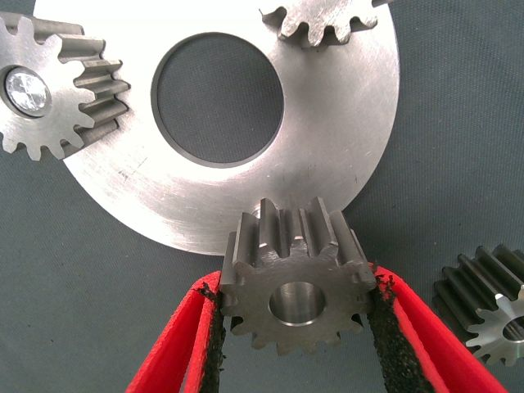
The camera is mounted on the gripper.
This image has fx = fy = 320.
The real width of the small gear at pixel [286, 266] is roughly 3.9 cm.
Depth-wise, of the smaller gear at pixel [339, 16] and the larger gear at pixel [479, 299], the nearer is the smaller gear.
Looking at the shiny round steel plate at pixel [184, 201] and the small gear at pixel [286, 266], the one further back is the shiny round steel plate.
